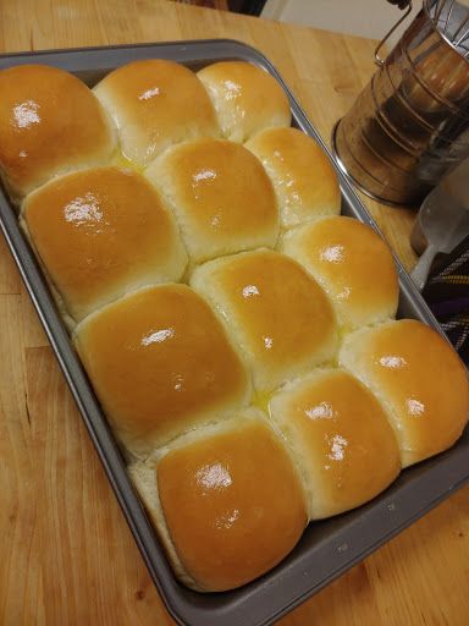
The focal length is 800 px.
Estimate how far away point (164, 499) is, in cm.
44.0
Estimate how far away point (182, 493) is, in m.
0.436
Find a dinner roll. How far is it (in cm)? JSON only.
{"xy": [225, 503], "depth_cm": 43.4}
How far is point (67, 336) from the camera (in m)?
0.474
